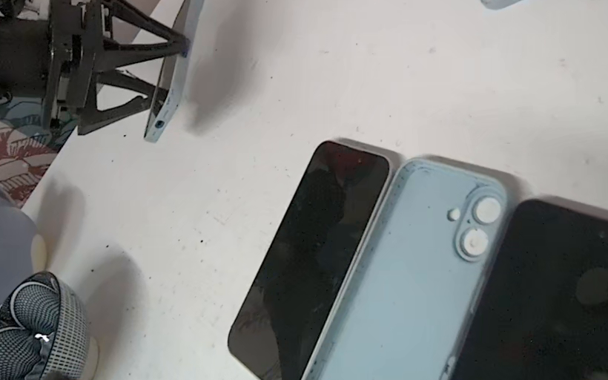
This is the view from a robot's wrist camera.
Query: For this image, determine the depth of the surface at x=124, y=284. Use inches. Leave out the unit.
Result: 17.9
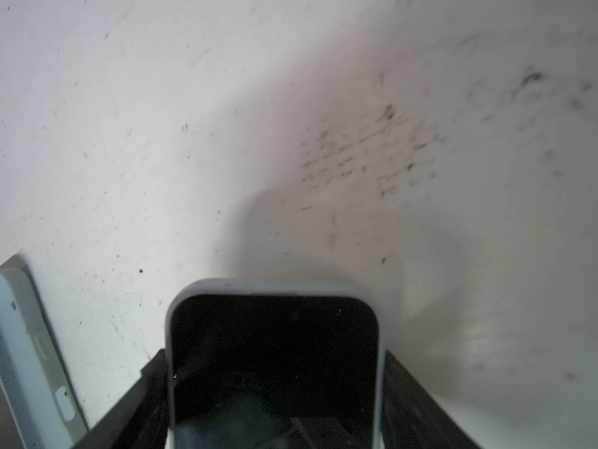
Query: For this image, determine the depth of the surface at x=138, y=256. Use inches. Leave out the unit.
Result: 5.0
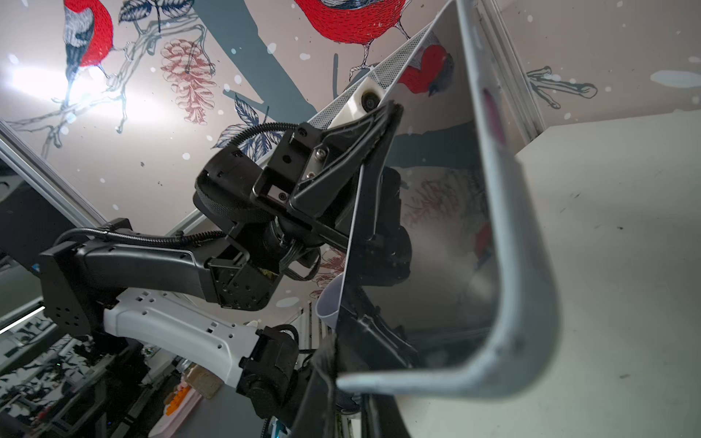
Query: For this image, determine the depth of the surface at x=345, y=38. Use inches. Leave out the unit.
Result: 23.2
